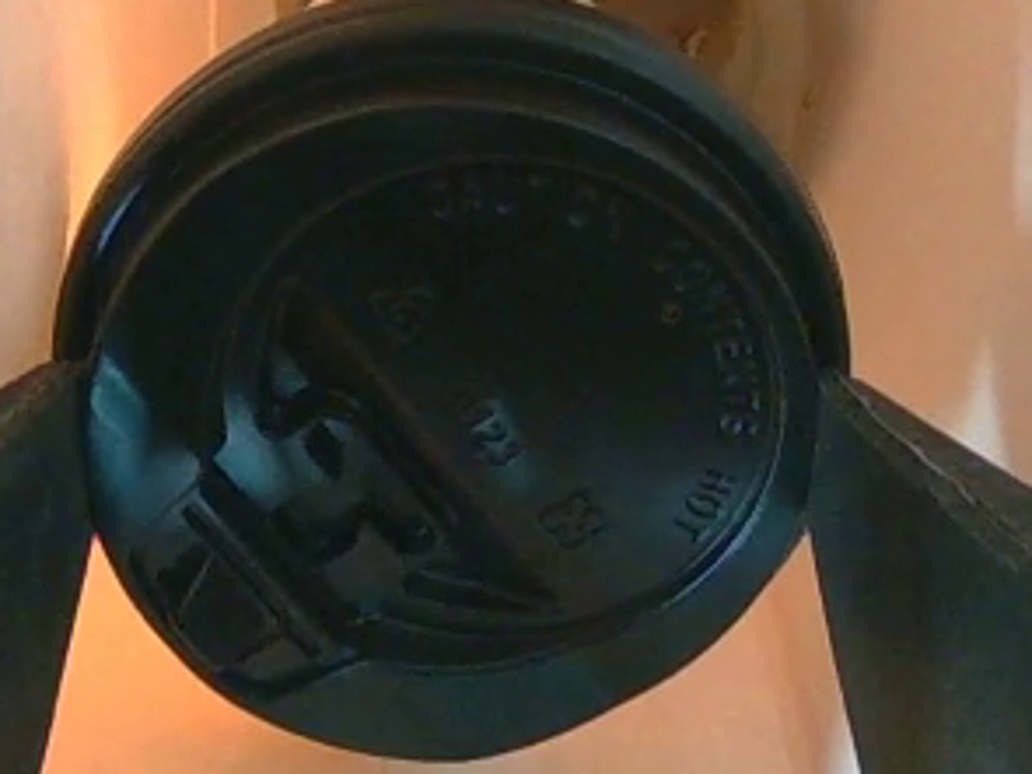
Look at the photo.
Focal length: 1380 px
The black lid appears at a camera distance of 13.8cm.
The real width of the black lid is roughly 7.9cm.
